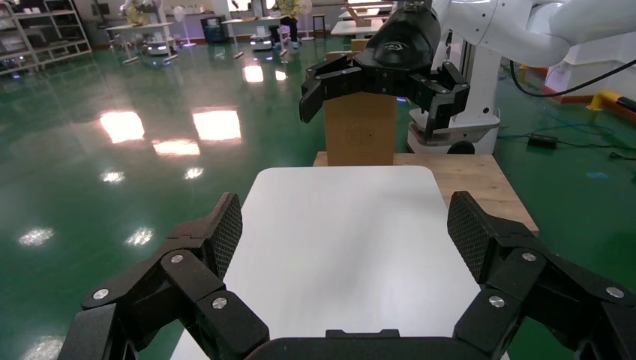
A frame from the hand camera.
- depth reading for the surface at [118, 211]: 1.58 m
- camera-to-surface at [124, 212] distance: 1.57 m
- farther of the surface at [262, 265] and the surface at [145, 229]: The surface at [145, 229]
- estimated 3D distance, the surface at [124, 212] to the surface at [118, 211]: 0.03 m
- sensor-to-surface at [411, 259] distance: 0.49 m
- the surface at [304, 23] ↔ the surface at [262, 265] distance: 4.88 m
- depth order the surface at [304, 23] vs the surface at [94, 250] - farther: The surface at [304, 23]
